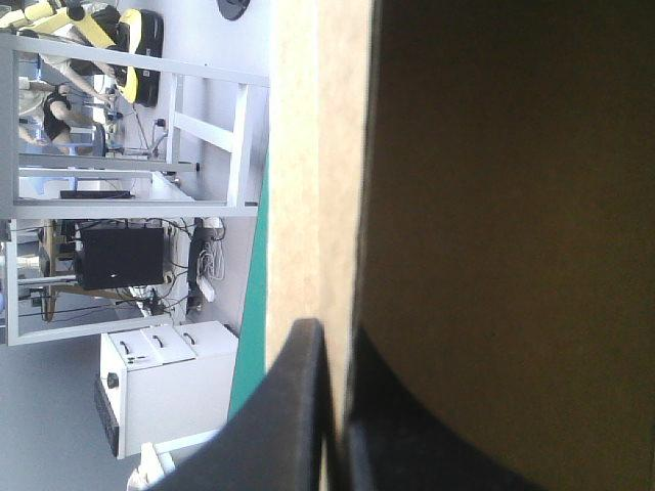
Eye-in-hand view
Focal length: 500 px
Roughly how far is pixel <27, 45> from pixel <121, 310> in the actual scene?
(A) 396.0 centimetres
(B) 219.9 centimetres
(B)

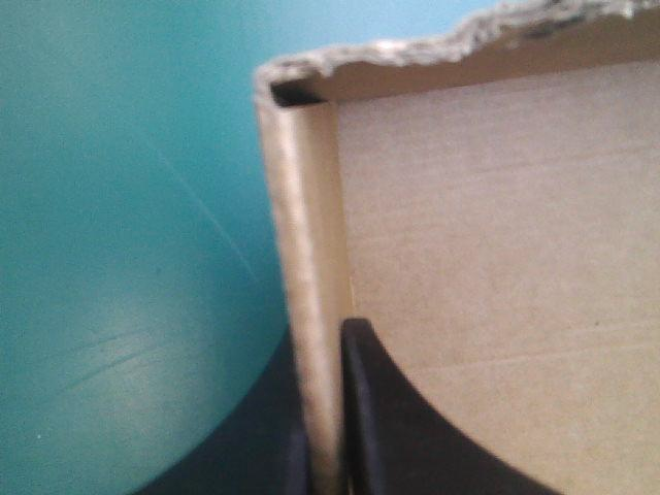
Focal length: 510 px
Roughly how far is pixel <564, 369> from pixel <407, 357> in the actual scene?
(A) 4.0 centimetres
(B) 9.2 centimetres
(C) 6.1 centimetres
(C)

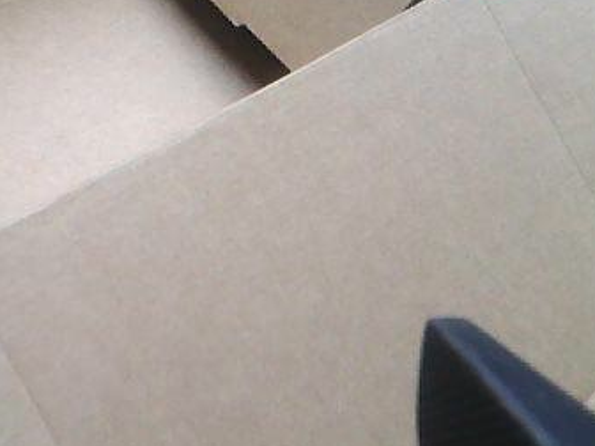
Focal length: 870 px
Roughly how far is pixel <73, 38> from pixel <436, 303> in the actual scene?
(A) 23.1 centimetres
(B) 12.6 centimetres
(A)

